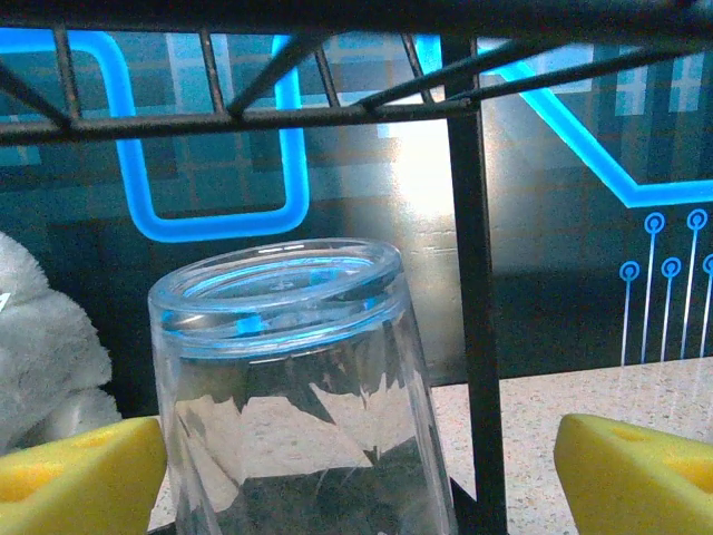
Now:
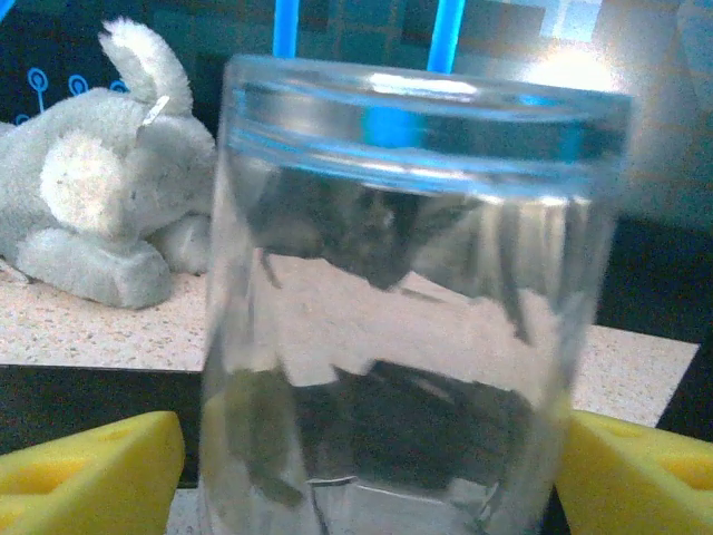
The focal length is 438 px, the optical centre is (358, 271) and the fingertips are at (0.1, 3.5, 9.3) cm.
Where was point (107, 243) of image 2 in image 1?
out of view
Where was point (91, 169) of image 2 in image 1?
out of view
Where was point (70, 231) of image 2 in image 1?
out of view
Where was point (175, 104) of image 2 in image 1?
[24, 291]
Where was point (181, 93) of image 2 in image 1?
[29, 277]
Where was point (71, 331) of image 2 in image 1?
out of view
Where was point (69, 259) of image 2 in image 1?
out of view
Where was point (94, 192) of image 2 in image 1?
out of view
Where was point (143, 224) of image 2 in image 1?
[9, 433]
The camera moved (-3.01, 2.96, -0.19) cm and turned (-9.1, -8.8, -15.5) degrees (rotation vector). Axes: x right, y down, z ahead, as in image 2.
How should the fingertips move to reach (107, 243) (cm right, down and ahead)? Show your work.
In image 1: out of view, so can't triangulate
Estimated depth: about 26.7 cm
Right of the camera: about -15.5 cm
Down from the camera: about -1.8 cm
Offset = (right, down, depth) - fingertips = (-15.5, -1.8, 26.7) - (0.1, 3.5, 9.3) = (-15.6, -5.3, 17.4) cm
Is that point where the fingertips would close? no
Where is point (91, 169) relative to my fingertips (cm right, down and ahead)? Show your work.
In image 1: out of view, so can't triangulate
Estimated depth: about 25.0 cm
Right of the camera: about -15.4 cm
Down from the camera: about -5.9 cm
Offset = (right, down, depth) - fingertips = (-15.4, -5.9, 25.0) - (0.1, 3.5, 9.3) = (-15.5, -9.4, 15.7) cm
Is that point where the fingertips would close? no
